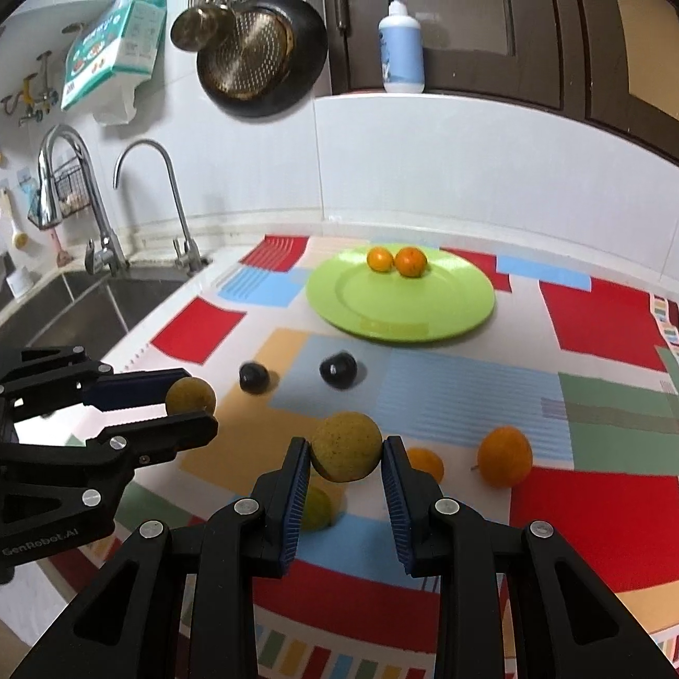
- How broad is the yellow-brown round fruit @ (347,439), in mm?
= 25
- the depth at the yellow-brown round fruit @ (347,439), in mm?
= 109
